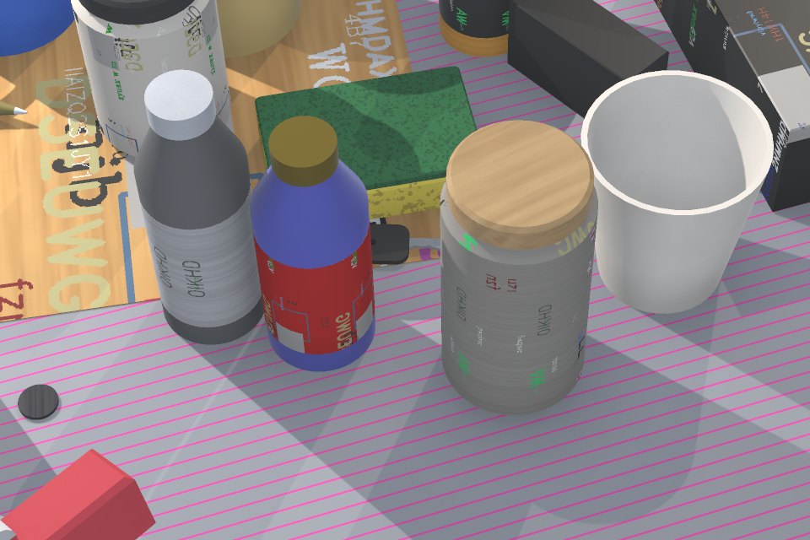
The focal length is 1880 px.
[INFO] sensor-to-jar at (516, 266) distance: 31.5 inches
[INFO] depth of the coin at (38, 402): 35.7 inches
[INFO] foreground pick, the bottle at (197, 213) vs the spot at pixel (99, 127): the bottle at (197, 213)
